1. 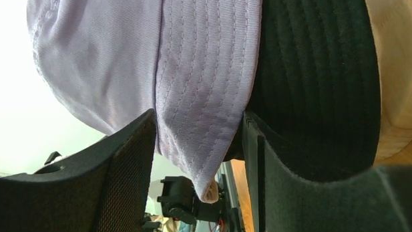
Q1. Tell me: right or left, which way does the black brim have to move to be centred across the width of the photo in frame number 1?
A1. Left.

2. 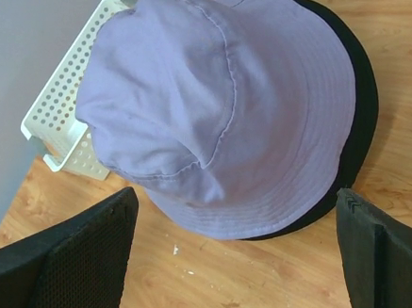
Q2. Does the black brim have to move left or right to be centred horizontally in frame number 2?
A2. Left.

